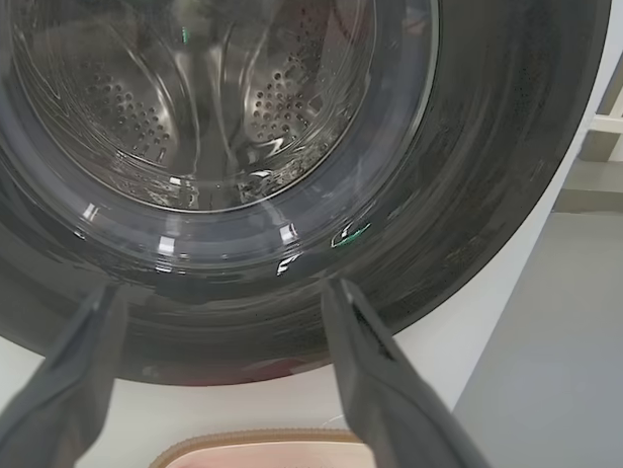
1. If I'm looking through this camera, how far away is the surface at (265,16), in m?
about 0.315 m
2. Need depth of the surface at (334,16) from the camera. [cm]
about 32.0 cm
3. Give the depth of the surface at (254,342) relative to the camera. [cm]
about 37.7 cm
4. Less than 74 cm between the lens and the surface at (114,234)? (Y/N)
Y
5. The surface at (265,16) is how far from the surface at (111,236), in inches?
about 7.5 in
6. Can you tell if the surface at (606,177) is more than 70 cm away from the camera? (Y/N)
Y
